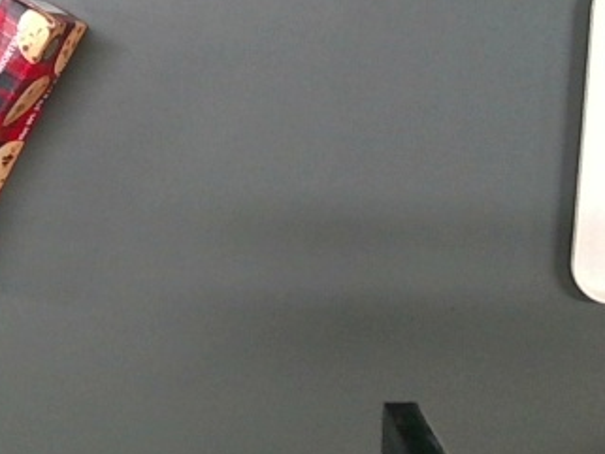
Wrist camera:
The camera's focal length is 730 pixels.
<question>What is the true 3D distance from the point at (536, 206) to the point at (270, 319), in mm?</question>
<answer>224</answer>
<question>Tell me the distance from the viewpoint to the point at (270, 319). Give it in mm.</question>
<answer>584</answer>
<question>How far away does the point at (532, 219) sit from the point where this was shot, in mm?</question>
<answer>591</answer>
<question>Taking depth into account, what's the distance between the point at (187, 87) and the point at (498, 407), in mm?</question>
<answer>363</answer>
